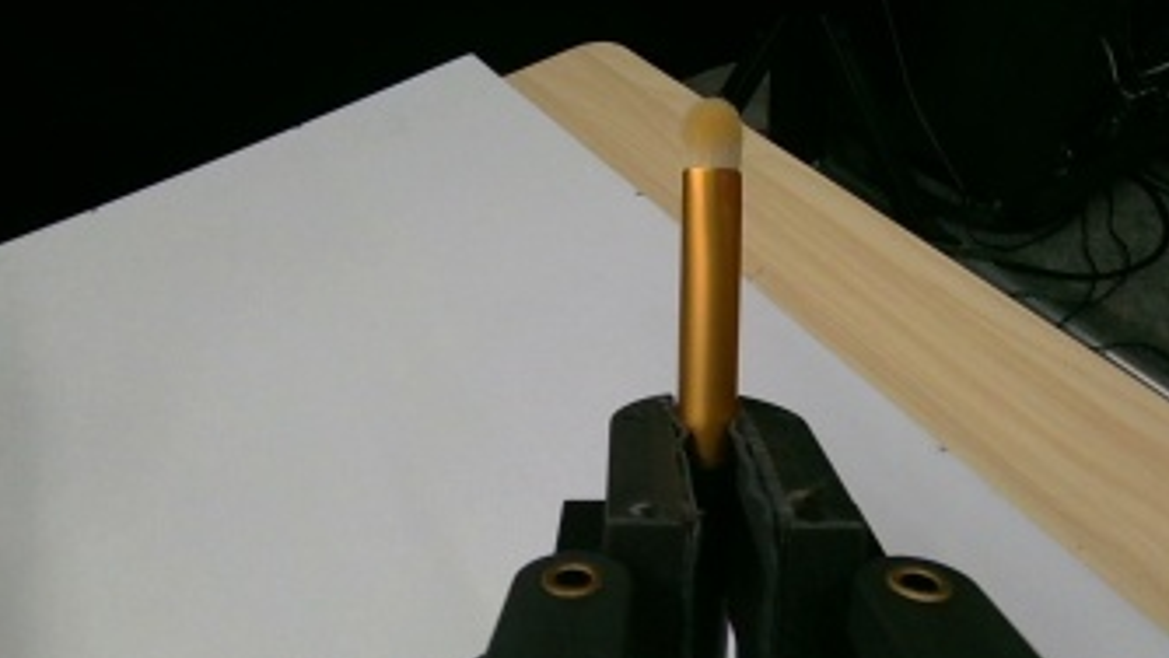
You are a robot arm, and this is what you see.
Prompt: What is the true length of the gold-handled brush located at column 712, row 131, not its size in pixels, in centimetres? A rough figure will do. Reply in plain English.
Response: Physically, the gold-handled brush located at column 712, row 131 is about 4 centimetres in length.

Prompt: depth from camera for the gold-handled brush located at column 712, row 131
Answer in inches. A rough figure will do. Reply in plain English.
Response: The gold-handled brush located at column 712, row 131 is at a depth of 4 inches.

